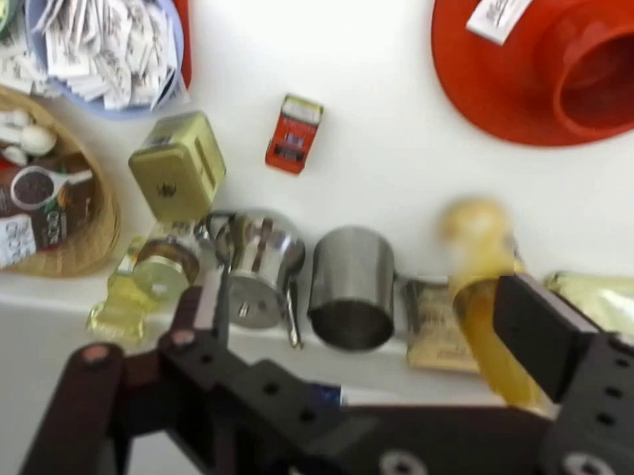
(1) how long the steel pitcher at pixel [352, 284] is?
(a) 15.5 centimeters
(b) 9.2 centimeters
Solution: a
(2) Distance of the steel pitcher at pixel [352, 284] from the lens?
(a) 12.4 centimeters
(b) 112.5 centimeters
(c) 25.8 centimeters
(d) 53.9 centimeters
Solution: d
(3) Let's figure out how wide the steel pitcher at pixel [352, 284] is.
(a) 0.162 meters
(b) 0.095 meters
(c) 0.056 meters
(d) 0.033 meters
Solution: b
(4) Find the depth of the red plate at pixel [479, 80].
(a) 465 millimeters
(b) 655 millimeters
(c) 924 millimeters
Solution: a
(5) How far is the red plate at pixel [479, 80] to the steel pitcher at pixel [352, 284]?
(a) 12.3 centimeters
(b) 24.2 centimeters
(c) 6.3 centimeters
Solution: b
